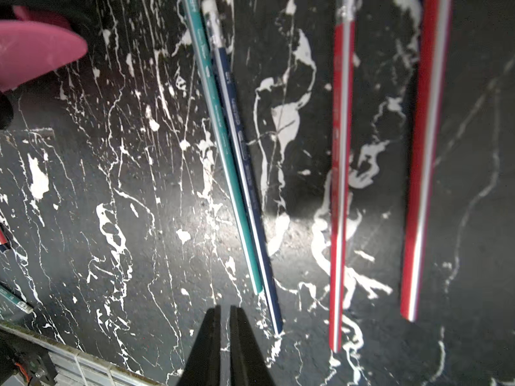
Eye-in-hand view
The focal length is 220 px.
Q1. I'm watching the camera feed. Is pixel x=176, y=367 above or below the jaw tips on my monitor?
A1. below

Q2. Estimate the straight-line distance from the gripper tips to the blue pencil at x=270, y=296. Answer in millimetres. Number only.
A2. 60

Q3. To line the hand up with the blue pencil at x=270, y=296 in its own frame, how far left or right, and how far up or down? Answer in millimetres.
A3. 29 right, 34 down

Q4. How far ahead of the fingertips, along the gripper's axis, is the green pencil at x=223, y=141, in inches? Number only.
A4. 2.2

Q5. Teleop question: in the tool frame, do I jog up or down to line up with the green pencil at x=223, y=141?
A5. up

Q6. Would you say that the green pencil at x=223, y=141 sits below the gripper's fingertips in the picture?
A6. no

